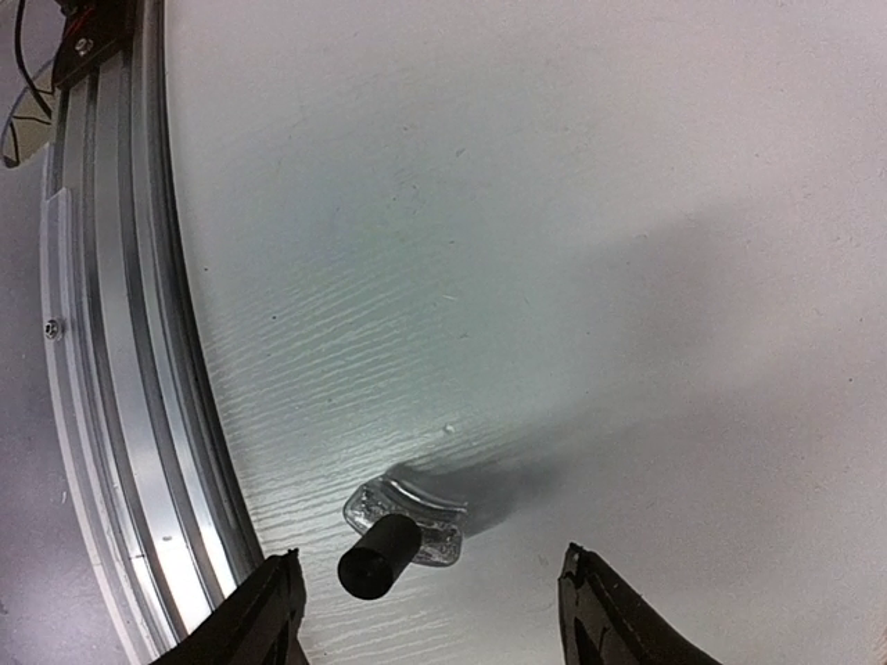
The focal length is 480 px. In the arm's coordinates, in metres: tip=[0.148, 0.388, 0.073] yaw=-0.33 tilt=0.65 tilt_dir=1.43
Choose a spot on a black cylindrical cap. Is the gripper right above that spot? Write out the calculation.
Black cylindrical cap: at (370, 567)
Going straight down, the gripper lands at: (468, 508)
Error right in the image ≈ -0.019 m
Error up in the image ≈ -0.002 m
Image right, in the arm's axes = (cos(yaw), sin(yaw)) = (cos(-0.33), sin(-0.33)) = (0.946, -0.324)
Image up, in the arm's axes = (-sin(yaw), cos(yaw)) = (0.324, 0.946)
Move = error right · image right + error up · image up = -0.019 · (0.946, -0.324) + (-0.002) · (0.324, 0.946) = (-0.019, 0.004) m
New position = tip + move = (0.148, 0.388) + (-0.019, 0.004) = (0.129, 0.392) m
Length of the move = √((-0.019)² + 0.004²) = 0.019 m
Lined up (within 0.02 m)? 0.019 < 0.02, so yes
